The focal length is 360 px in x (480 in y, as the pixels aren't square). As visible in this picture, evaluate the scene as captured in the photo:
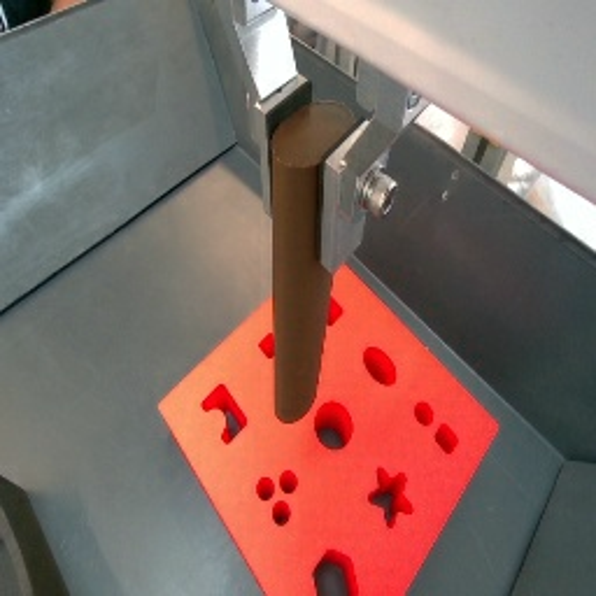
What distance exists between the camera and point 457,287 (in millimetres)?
405

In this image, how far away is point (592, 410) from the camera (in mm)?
344

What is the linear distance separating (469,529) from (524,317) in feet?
0.543

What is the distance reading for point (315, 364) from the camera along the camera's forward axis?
0.200 meters

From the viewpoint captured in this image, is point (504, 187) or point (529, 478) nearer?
point (504, 187)

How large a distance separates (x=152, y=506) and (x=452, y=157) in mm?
394

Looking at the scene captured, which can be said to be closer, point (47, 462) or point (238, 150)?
point (47, 462)

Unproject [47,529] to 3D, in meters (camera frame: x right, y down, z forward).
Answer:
(-0.225, 0.161, 0.333)

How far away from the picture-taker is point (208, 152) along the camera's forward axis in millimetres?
557

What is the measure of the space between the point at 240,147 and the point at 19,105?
0.285m

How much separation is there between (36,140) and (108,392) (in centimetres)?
24.5

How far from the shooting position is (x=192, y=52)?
52.2cm

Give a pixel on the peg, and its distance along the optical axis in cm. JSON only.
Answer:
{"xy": [294, 280], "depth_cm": 15.0}

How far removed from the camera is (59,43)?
0.426 m

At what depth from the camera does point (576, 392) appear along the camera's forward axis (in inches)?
13.75

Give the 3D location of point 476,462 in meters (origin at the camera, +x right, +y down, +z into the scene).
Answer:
(0.167, 0.112, 0.326)

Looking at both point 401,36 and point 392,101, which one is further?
point 392,101

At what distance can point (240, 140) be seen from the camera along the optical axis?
575mm
